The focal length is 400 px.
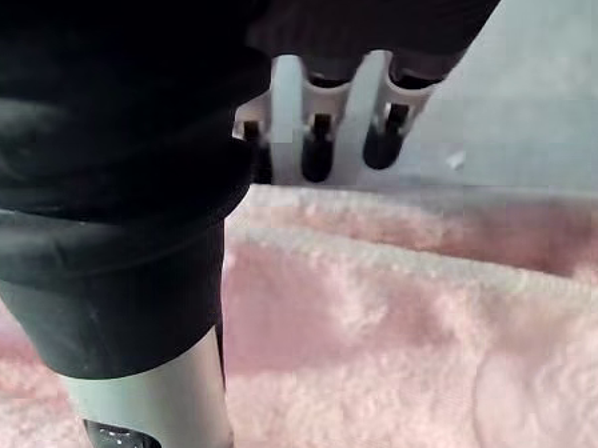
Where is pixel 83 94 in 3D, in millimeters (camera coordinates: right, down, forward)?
(-24, -14, 44)

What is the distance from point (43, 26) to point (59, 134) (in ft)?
0.038

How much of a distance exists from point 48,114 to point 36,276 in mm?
26

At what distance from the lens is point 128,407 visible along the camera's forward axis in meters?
0.065

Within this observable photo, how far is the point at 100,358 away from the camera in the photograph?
0.202ft

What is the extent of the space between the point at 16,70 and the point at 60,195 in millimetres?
17

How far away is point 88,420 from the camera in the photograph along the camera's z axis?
0.214 feet

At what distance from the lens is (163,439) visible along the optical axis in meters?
0.069

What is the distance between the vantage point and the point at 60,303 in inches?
2.35

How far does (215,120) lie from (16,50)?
25 mm

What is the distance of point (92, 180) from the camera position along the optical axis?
0.053 meters

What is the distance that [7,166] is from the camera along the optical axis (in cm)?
4.9

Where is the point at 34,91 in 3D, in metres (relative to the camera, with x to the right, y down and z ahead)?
(-0.029, -0.015, 0.044)

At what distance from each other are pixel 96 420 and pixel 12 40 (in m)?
0.057

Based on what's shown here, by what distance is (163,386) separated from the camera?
6.6 cm

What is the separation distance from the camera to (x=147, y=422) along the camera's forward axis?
0.067 metres

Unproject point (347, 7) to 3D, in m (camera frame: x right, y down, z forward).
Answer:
(0.009, -0.042, 0.078)
